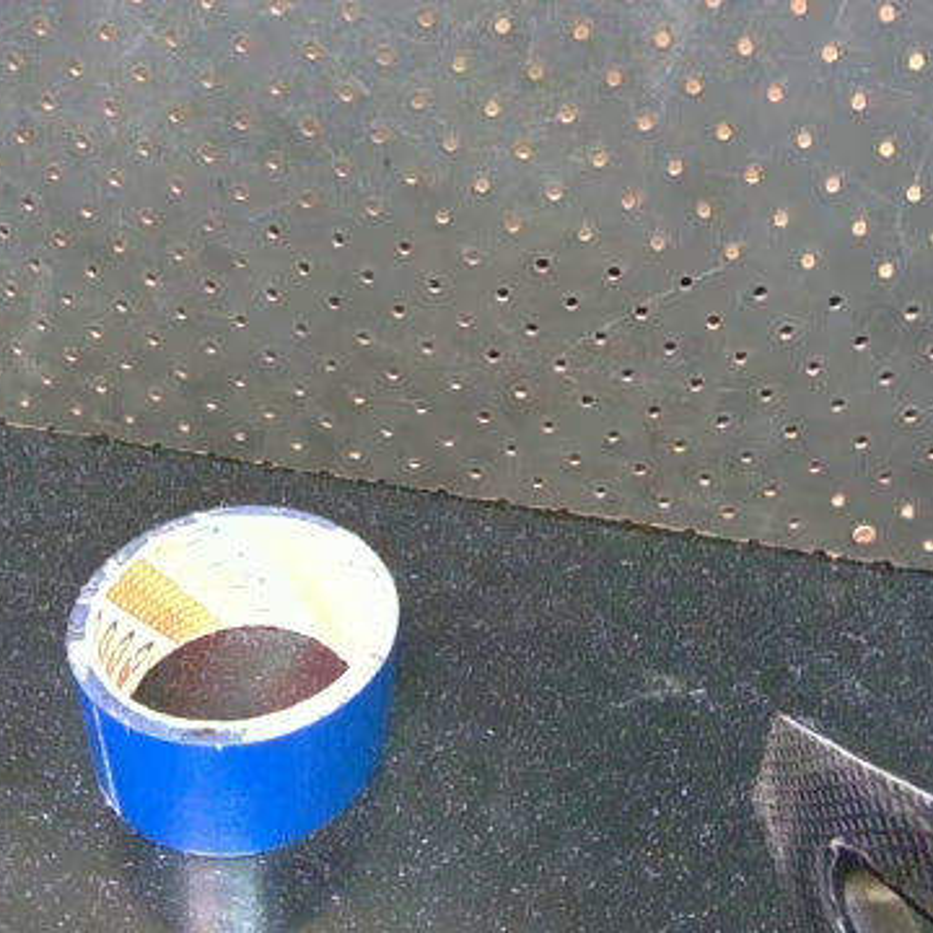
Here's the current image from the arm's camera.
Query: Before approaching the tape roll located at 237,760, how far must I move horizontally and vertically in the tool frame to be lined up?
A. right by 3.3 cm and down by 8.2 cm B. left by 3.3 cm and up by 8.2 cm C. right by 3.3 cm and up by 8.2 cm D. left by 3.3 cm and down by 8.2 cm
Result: D
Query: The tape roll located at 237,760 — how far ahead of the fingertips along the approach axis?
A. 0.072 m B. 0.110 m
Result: A
